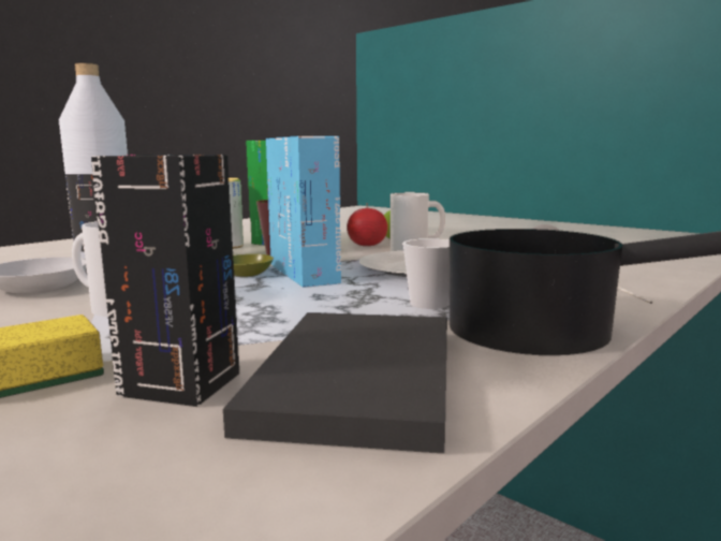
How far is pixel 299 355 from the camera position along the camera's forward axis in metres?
0.464

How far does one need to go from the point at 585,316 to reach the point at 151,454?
1.247 ft

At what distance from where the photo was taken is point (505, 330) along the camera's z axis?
52.6 cm

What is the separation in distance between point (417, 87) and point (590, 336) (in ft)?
4.289

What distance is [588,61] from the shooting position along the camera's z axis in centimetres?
134.5

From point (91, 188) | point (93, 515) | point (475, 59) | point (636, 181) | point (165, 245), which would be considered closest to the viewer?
point (93, 515)

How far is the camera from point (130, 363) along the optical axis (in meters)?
0.432

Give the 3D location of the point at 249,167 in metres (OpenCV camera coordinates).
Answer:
(-0.219, -0.202, 1.117)

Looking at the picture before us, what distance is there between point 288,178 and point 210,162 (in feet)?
1.254

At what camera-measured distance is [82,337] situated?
46.9cm

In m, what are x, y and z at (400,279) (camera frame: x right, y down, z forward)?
(0.059, 0.013, 0.829)

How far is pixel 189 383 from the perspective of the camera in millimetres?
421

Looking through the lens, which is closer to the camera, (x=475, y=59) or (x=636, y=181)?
(x=636, y=181)

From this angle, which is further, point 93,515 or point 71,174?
point 71,174

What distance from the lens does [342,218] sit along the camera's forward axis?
61.78 inches

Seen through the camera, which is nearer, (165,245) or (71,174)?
(165,245)

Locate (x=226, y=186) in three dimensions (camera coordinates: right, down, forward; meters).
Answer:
(-0.105, -0.067, 0.448)

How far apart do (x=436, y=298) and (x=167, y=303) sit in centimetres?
34.7

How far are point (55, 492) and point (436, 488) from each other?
0.215 meters

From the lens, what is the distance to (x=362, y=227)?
1074 mm

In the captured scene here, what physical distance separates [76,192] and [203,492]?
0.653 m

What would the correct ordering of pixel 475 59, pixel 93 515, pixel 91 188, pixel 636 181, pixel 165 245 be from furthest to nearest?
pixel 475 59
pixel 636 181
pixel 91 188
pixel 165 245
pixel 93 515

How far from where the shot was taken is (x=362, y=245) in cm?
110.2
